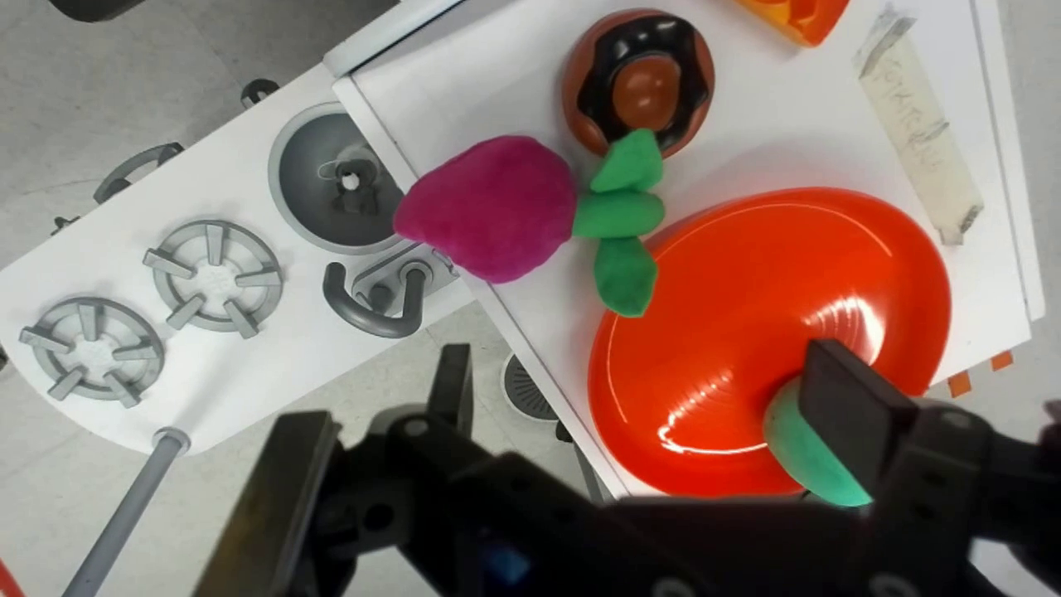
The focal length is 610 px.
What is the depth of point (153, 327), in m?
0.686
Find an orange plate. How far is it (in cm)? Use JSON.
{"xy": [805, 264], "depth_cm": 29.7}
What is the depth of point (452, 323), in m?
1.240
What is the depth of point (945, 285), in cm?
28.7
